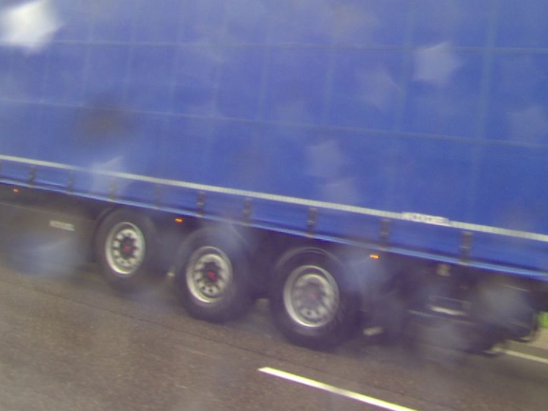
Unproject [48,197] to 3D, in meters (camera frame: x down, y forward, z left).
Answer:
(-0.10, 9.54, 2.93)

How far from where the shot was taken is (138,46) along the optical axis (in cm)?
871

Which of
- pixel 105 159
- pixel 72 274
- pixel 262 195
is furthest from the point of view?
pixel 72 274

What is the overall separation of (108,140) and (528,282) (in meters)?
5.10

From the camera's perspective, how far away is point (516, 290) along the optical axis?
648cm

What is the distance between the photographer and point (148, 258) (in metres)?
8.55

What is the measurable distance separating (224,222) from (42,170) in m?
3.01

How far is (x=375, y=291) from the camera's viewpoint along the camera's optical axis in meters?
7.02

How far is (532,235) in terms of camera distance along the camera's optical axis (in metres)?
6.09

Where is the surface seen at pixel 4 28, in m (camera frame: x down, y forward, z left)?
(-2.34, 10.04, 3.70)

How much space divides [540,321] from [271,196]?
9.50 ft

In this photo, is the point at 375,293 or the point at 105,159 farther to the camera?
the point at 105,159

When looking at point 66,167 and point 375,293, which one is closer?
point 375,293

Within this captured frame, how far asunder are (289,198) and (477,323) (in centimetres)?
225

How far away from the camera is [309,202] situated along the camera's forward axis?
7.29 meters

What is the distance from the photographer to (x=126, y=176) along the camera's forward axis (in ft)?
28.4

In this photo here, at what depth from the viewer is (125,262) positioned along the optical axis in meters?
8.91

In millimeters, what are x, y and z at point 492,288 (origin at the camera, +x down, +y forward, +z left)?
(716, 6491, -1973)

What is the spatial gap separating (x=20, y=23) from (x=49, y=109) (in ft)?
4.46

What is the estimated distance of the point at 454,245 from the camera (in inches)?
255

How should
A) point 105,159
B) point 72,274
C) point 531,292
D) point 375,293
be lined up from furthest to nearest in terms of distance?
1. point 72,274
2. point 105,159
3. point 375,293
4. point 531,292

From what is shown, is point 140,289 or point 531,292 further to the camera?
point 140,289

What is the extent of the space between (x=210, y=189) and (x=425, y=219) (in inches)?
98.2
